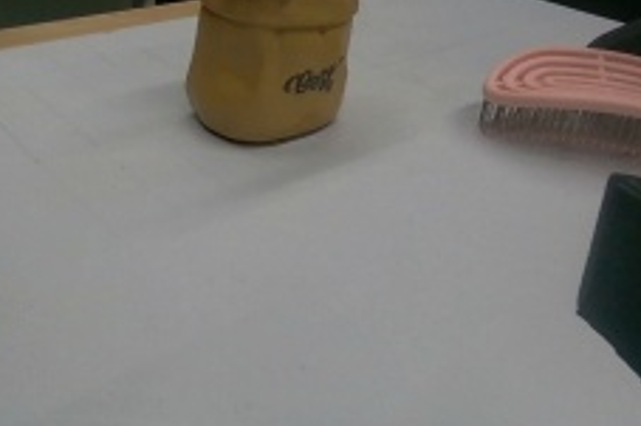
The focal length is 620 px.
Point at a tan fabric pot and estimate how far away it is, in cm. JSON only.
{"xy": [266, 77], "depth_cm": 28.9}
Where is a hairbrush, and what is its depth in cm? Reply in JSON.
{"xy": [585, 100], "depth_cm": 31.0}
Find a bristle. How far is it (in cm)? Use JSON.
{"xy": [625, 136], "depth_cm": 34.3}
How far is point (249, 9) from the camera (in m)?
0.275
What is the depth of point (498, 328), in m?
0.213
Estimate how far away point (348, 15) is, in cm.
29.8
